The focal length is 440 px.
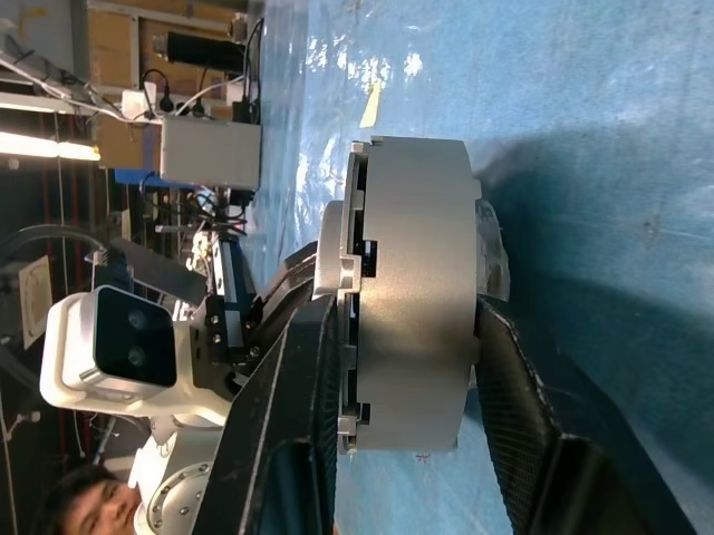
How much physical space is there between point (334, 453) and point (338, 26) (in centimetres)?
31.7

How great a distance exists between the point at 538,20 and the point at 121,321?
0.179 meters

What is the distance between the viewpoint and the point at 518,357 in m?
0.070

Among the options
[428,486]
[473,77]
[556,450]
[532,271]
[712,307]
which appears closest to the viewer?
[556,450]

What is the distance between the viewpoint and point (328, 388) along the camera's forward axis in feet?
0.237

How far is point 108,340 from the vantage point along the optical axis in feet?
0.544

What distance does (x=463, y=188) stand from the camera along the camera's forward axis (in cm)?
9.8

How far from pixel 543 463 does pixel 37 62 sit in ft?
3.159

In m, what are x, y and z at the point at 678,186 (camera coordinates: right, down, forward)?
(0.067, -0.017, 0.088)

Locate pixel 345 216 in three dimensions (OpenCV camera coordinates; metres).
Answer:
(-0.001, -0.012, 0.100)

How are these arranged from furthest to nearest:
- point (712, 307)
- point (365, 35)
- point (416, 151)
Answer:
point (365, 35), point (416, 151), point (712, 307)

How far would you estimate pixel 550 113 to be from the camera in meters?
0.122

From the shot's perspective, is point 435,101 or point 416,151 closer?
point 416,151

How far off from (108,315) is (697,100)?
189 mm

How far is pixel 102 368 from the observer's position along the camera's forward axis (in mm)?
160

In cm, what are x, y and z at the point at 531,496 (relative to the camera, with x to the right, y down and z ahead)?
(2.7, 3.4, 6.5)

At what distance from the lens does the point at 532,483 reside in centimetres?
6.4

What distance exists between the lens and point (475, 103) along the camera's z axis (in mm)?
159

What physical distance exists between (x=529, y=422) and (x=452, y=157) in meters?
0.064

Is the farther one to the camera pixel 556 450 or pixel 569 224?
pixel 569 224

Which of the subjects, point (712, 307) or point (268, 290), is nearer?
point (712, 307)

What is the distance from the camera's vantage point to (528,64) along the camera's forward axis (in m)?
0.132

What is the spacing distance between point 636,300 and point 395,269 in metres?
0.055
